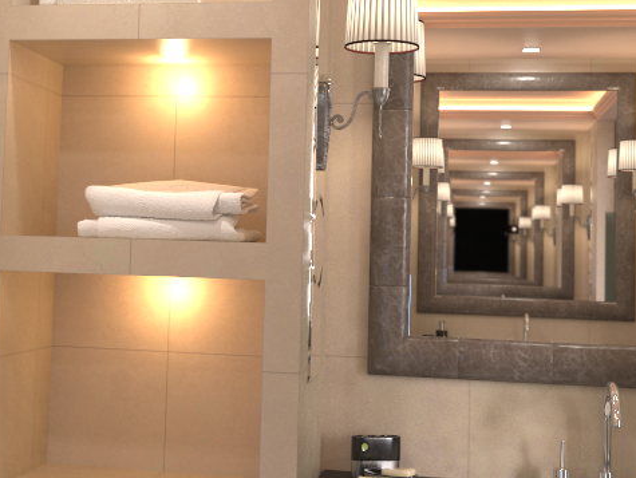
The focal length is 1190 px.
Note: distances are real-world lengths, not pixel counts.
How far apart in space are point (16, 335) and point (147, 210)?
451 millimetres

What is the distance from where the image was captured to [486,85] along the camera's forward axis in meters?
2.98

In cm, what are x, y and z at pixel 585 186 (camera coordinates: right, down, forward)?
(64, -13, 295)

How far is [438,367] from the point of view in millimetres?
2960

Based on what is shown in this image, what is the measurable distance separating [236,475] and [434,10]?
1254 millimetres

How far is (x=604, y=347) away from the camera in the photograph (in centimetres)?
293

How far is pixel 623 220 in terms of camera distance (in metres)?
2.93

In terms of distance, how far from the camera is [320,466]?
298 cm

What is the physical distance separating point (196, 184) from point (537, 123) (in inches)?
33.8

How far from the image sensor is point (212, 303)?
2943mm

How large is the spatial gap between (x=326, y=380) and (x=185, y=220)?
2.13 feet

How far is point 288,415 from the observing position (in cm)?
254

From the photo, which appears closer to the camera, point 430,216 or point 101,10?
point 101,10

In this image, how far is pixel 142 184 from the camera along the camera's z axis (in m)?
2.78

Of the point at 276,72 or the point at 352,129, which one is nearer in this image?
the point at 276,72

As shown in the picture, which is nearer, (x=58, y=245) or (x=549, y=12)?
(x=58, y=245)

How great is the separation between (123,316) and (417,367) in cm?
74

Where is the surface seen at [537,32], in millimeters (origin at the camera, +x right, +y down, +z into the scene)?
(538, -509, 2964)

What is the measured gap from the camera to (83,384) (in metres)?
2.98

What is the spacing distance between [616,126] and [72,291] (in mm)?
1399

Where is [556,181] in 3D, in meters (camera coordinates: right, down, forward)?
(0.58, -0.14, 2.95)
